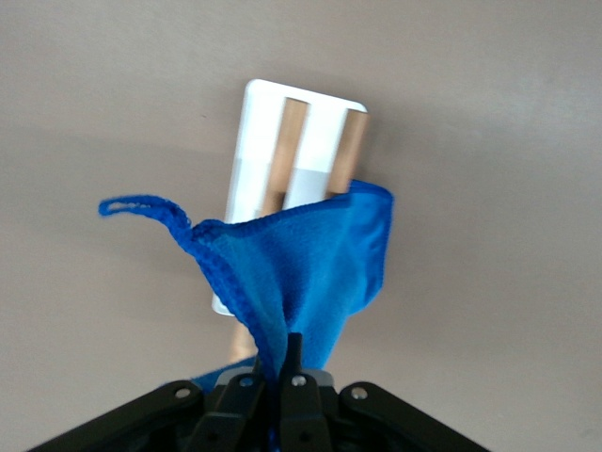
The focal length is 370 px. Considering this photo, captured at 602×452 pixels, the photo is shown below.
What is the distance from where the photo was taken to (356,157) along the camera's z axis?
0.235 meters

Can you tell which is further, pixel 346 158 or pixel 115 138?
pixel 115 138

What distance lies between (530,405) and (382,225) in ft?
1.185

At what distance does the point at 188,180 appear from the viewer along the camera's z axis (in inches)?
13.57

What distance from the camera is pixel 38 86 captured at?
30.6cm

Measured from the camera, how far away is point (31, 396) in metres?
0.426

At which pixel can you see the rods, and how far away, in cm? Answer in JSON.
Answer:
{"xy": [293, 140], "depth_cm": 20.9}

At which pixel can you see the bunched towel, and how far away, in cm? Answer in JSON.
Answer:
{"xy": [310, 265], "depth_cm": 21.0}

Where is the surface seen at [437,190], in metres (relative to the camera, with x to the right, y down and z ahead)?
(0.135, -0.040, 0.366)

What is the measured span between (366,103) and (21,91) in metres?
0.297

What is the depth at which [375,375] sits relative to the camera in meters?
0.452

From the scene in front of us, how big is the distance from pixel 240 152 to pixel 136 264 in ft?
0.524

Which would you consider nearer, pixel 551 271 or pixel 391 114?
pixel 391 114

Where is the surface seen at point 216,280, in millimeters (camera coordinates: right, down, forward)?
(-39, 22, 164)

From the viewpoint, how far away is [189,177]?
1.127 feet

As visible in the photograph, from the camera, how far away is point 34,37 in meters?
0.292

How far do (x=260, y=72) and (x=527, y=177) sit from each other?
0.927 ft

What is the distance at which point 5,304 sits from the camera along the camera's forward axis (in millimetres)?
379

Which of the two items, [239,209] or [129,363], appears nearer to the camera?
[239,209]
